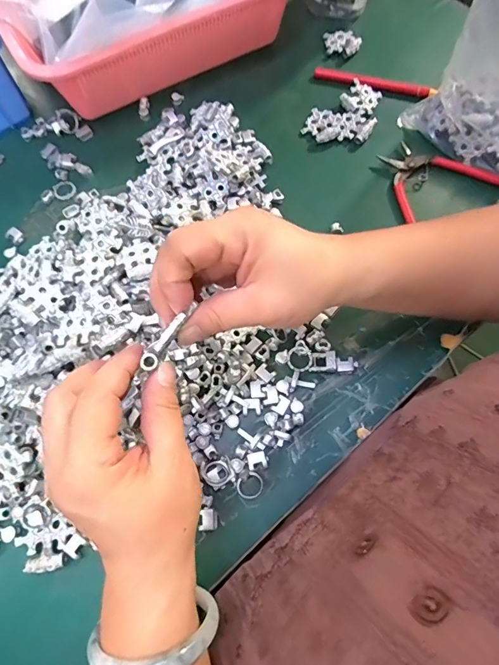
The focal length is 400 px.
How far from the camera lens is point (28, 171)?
1.349 feet

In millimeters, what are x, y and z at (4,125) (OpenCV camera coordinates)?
(-258, -218, 419)

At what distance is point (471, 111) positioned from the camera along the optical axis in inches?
14.88

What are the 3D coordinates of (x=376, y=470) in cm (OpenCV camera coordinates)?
(7.2, 7.8, 22.4)

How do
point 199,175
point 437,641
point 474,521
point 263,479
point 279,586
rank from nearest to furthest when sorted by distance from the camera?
1. point 437,641
2. point 474,521
3. point 279,586
4. point 263,479
5. point 199,175

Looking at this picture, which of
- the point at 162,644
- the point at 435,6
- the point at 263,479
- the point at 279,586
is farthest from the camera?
the point at 435,6

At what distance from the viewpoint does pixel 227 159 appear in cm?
38.1

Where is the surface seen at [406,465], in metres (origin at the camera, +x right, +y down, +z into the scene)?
(0.083, 0.070, 0.209)

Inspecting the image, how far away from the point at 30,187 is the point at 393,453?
1.354 feet

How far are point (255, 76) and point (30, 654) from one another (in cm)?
57.2

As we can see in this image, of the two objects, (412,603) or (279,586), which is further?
(279,586)

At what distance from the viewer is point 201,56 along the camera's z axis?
1.382ft

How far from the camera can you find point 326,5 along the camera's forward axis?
0.466m

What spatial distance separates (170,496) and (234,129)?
0.364 metres

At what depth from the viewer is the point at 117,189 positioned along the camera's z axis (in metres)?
0.395

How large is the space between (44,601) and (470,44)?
1.717 feet

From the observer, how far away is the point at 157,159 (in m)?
0.403

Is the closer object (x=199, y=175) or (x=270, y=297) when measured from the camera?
(x=270, y=297)

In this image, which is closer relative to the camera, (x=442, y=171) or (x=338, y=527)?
(x=338, y=527)

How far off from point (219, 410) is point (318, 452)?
84mm

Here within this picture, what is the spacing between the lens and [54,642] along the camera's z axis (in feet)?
0.950

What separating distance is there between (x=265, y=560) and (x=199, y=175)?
0.324 m

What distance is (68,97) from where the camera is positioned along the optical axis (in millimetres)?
400
